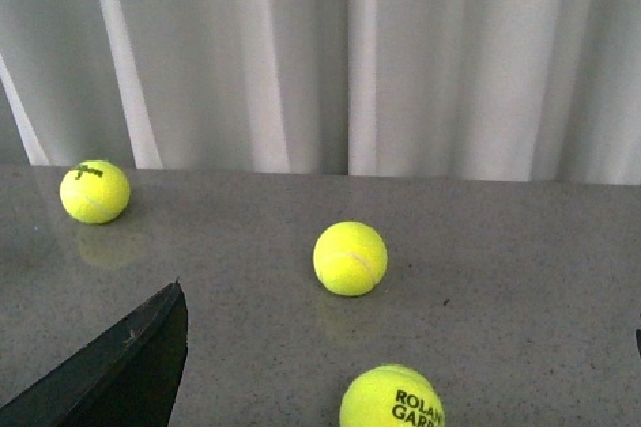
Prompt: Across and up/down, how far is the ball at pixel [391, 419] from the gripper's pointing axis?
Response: right: 1.1 centimetres / down: 21.8 centimetres

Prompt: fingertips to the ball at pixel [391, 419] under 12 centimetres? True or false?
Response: false

